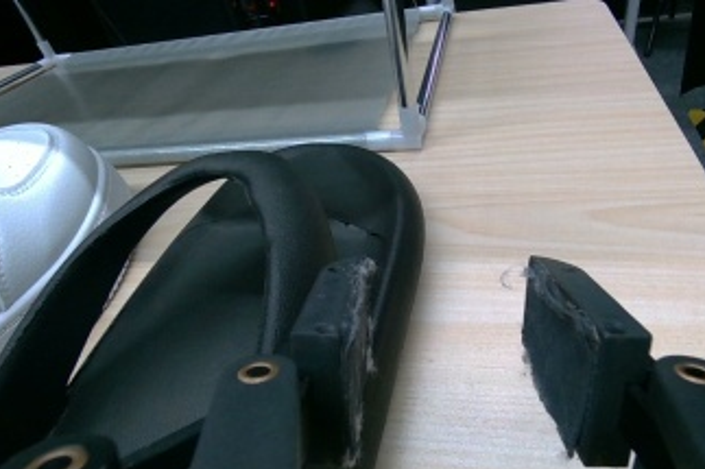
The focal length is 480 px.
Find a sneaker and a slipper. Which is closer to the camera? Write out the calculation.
Sneaker: pixel (33, 188), depth ≈ 20.7 cm
Slipper: pixel (276, 291), depth ≈ 10.7 cm
Compare the depths: 10.7 < 20.7
Closer: slipper
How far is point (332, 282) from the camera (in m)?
0.091
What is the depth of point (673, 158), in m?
0.241
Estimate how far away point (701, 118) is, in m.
1.354
